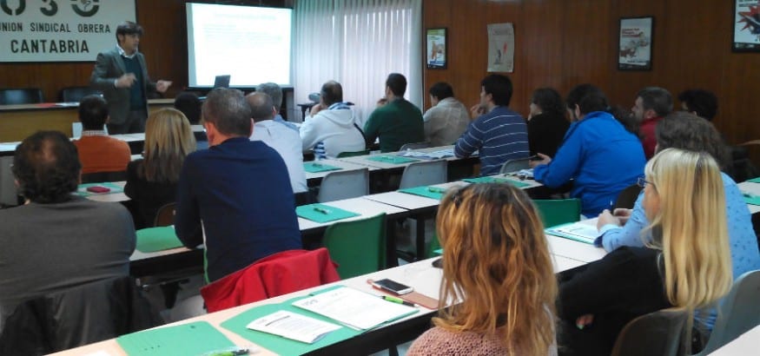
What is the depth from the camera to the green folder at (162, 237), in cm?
311.3
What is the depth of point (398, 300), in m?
2.25
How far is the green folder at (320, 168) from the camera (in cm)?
514.8
